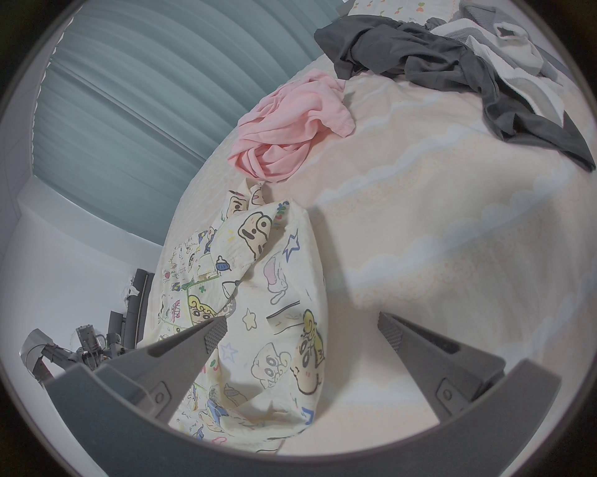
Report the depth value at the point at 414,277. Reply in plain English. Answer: The point at 414,277 appears at a camera distance of 8.1 cm.
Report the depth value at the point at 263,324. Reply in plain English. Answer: The point at 263,324 appears at a camera distance of 13.4 cm.
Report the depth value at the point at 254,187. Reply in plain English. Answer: The point at 254,187 appears at a camera distance of 21.1 cm.
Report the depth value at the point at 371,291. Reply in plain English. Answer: The point at 371,291 appears at a camera distance of 9.4 cm.
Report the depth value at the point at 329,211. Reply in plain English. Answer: The point at 329,211 appears at a camera distance of 14.1 cm.
